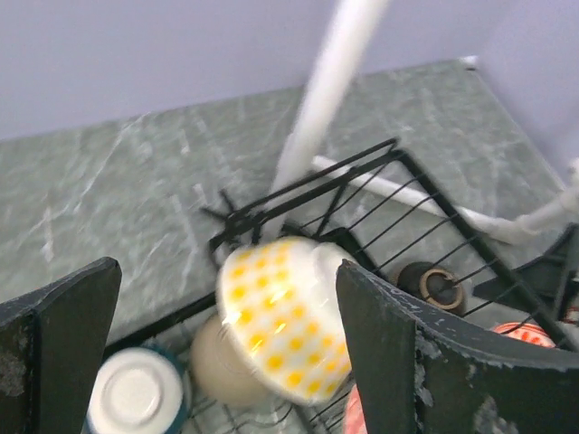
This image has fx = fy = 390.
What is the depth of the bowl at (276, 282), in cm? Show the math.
Actual size ≈ 10.1 cm
Opposite edges: (281, 395), (285, 237)
Size in the image = √((285 - 281)² + (395 - 237)²) = 158 px
Depth = focal length × actual size / size in the image = 390 × 10.1 / 158 = 24.9 cm
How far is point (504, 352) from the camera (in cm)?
6.6
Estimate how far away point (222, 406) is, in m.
0.465
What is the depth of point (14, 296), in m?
0.503
